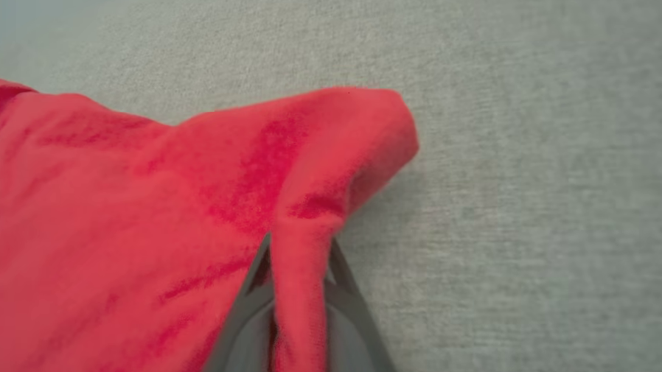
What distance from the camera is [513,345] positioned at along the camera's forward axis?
9.0 cm

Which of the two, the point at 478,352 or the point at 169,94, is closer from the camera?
the point at 478,352

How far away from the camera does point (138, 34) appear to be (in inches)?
9.32

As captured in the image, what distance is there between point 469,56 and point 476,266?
8.4cm

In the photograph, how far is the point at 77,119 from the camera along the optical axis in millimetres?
156

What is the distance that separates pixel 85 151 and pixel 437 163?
149 millimetres

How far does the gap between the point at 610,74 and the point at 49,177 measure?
215mm

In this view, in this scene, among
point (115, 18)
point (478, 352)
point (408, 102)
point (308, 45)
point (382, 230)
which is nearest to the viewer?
point (478, 352)

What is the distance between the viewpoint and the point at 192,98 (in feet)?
0.566

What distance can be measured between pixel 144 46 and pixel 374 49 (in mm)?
154

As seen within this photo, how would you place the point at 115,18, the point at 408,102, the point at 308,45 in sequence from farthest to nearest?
the point at 115,18
the point at 308,45
the point at 408,102

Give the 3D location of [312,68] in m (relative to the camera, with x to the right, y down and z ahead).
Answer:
(-0.008, -0.051, 0.163)

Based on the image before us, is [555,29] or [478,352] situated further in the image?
[555,29]

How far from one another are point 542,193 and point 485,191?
1.5cm

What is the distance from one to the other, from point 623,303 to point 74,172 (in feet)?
0.627

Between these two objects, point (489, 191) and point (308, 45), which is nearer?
point (489, 191)

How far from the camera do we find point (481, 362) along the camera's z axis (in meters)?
0.089

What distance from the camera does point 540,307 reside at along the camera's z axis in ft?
0.306

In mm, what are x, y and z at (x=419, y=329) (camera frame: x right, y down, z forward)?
(23, 37, 95)

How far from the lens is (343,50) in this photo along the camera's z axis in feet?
0.544

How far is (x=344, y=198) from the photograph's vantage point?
0.330 ft

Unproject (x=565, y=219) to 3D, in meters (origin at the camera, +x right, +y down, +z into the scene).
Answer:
(0.062, 0.009, 0.104)

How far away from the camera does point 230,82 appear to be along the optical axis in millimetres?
172
